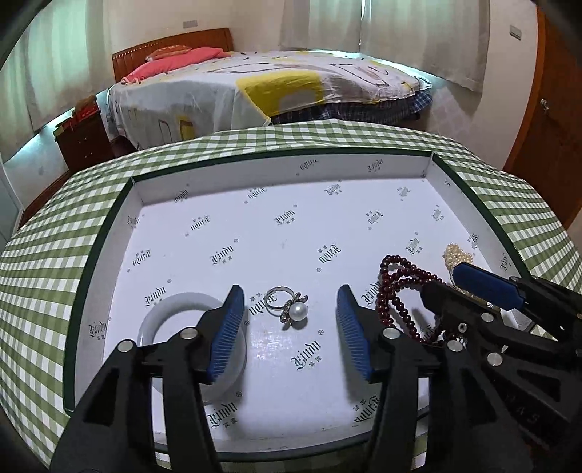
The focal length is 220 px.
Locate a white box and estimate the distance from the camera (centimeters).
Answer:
[283,169], 20.1 centimeters

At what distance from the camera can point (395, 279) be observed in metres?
0.13

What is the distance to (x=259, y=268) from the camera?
149 mm

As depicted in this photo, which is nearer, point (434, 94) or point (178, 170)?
point (178, 170)

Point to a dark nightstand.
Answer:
(81, 140)

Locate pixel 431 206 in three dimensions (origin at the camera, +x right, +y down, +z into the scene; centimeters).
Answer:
(14.2, -2.9, 19.5)

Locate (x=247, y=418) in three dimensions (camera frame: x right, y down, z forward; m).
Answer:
(-0.023, 0.095, 0.086)

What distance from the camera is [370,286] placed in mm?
139

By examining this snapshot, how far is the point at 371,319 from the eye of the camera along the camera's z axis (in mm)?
85

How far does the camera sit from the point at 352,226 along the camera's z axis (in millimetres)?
175

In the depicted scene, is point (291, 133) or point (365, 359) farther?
point (291, 133)

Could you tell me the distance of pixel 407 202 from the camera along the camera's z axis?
0.20 m

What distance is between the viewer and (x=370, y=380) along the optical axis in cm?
6.1

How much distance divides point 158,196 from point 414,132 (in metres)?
0.47

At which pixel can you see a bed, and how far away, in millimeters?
(276, 87), 357 millimeters

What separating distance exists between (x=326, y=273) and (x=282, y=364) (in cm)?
6.6

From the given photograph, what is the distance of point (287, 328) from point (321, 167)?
148 mm

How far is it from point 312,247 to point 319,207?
4.3 centimetres

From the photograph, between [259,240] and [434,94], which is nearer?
[259,240]

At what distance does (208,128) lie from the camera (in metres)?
0.41
